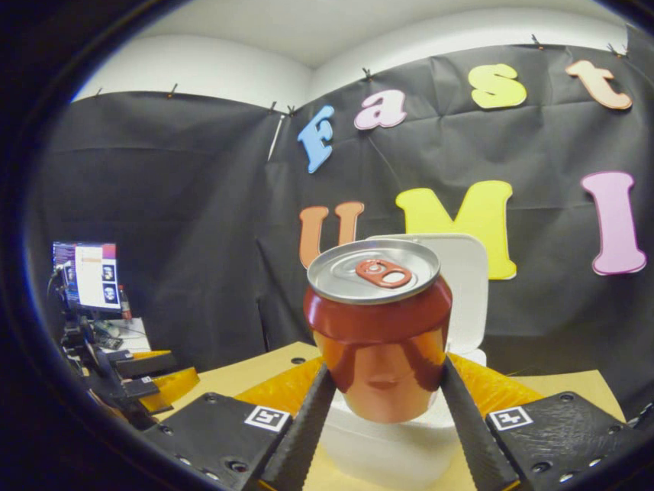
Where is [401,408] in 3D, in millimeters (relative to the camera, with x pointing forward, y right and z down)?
(98, 32, 98)

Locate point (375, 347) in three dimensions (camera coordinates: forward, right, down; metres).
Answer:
(0.079, 0.015, 0.041)

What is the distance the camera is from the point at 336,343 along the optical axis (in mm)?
86

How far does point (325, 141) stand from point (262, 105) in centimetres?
73.5

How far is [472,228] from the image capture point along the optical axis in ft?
1.828

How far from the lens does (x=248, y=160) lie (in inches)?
46.98

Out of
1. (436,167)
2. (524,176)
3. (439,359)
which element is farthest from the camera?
(436,167)

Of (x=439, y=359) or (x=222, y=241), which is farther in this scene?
(x=222, y=241)

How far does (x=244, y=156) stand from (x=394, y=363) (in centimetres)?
133.4

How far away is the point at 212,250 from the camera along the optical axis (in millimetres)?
1072

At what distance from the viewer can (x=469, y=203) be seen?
565mm

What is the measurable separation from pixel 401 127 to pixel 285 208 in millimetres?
651

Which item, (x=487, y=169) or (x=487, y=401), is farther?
(x=487, y=169)

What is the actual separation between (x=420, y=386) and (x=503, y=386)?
41 mm

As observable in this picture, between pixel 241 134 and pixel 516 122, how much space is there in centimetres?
126.6

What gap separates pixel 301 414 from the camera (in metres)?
0.075

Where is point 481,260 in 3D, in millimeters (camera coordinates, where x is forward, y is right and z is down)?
(256, 188, 20)

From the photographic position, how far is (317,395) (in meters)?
0.095

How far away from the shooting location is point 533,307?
423 millimetres

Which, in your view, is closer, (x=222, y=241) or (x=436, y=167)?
(x=436, y=167)

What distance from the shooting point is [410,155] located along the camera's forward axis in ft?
2.305

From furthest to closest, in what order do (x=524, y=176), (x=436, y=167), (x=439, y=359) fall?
(x=436, y=167)
(x=524, y=176)
(x=439, y=359)

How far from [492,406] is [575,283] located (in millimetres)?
588
